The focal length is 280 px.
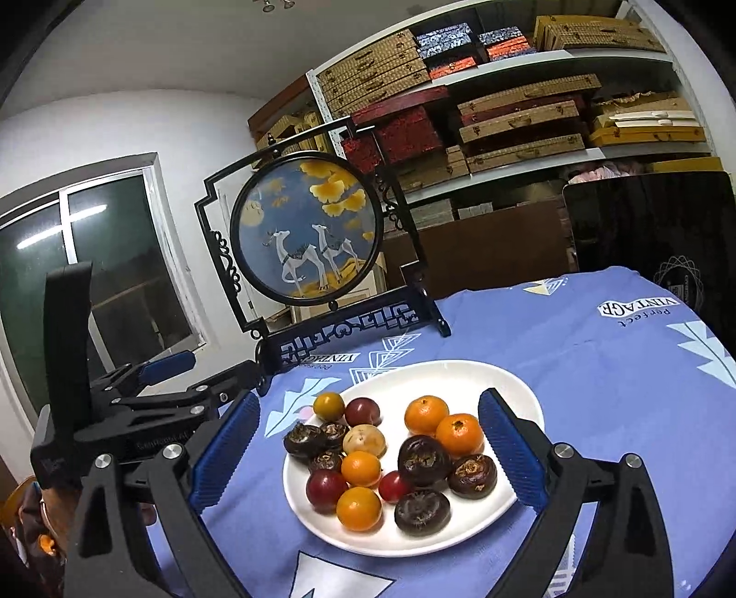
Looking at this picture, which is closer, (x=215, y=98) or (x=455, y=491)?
(x=455, y=491)

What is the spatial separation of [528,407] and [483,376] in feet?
0.270

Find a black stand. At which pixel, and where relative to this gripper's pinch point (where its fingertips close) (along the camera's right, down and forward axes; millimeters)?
[308, 238], offset (-118, -178, 393)

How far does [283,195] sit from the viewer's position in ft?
1.632

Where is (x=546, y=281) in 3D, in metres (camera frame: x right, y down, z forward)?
(0.388, -0.070, 0.533)

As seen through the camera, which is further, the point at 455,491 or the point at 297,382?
the point at 297,382

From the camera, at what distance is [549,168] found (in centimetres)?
87.4

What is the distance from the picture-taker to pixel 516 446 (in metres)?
0.079

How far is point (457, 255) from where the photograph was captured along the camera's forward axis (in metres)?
1.158

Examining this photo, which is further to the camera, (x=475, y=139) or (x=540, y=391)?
(x=475, y=139)

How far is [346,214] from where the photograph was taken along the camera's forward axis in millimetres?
511

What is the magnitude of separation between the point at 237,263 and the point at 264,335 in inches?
6.30

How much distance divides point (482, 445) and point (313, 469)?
163 mm

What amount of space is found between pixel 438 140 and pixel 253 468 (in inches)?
46.05

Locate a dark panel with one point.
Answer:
(652, 230)

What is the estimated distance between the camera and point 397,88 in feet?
3.157

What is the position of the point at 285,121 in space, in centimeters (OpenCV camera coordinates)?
(-50.2, -113.8, 135.1)

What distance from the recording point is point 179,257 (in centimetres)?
119.9

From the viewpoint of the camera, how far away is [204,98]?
3.972 ft
